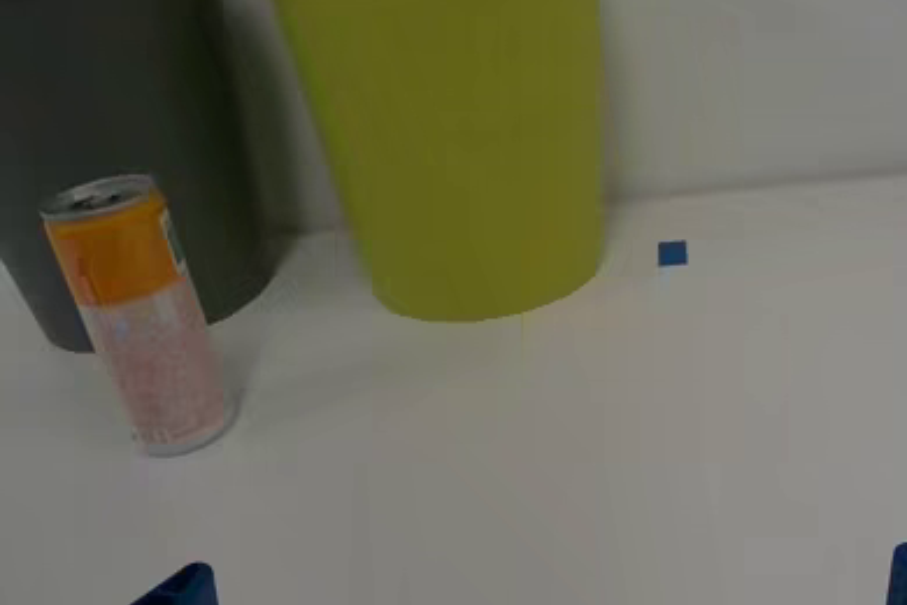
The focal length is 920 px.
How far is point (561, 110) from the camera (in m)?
0.514
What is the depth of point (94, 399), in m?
0.526
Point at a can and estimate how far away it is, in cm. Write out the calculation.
Pixel: (122, 254)
Opposite edges: (94, 183), (183, 450)
Apparent size = √((183 - 94)² + (450 - 183)²) = 281 px
Actual size ≈ 13.7 cm
Depth = focal length × actual size / apparent size = 920 × 13.7 / 281 = 44.9 cm
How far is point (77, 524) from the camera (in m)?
0.419
